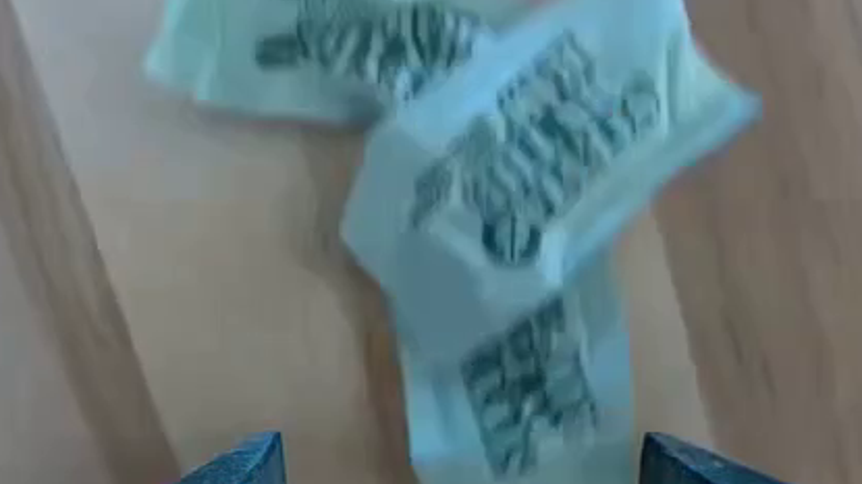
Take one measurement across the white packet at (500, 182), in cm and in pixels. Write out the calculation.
True span ≈ 5.8 cm
Opposite edges: (376, 279), (691, 35)
Span in the image = √((691 − 376)² + (279 − 35)²) = 398 px
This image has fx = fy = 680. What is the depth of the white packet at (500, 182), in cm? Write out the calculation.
Depth = focal length × true span / span in the image = 680 × 5.8 / 398 = 9.9 cm
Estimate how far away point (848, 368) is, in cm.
10.8
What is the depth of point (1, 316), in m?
0.115
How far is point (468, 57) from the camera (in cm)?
9.9
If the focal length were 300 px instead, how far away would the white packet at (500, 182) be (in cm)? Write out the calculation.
Depth = focal length × true span / span in the image = 300 × 5.8 / 398 = 4.4 cm
